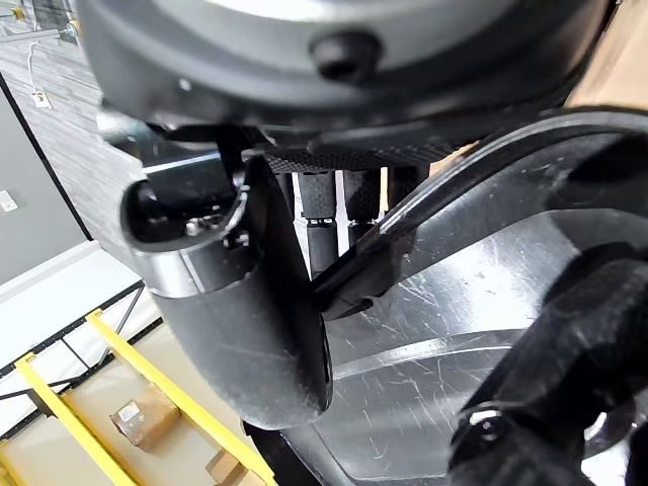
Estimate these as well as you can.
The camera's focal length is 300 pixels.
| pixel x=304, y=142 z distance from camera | 0.058 m. |
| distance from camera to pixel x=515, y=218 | 0.079 m. |
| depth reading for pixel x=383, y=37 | 0.040 m. |
